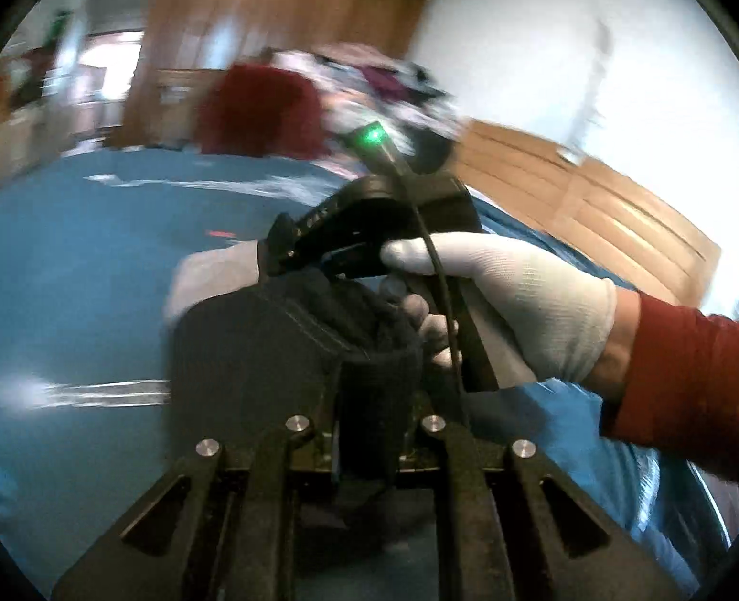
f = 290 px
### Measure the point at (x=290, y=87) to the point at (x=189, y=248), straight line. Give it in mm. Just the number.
1153

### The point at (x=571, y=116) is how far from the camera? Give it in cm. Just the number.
92.7

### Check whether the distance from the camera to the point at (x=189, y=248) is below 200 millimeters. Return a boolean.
false

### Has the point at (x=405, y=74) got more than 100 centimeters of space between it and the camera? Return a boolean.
true

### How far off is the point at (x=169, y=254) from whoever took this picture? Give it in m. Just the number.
0.334

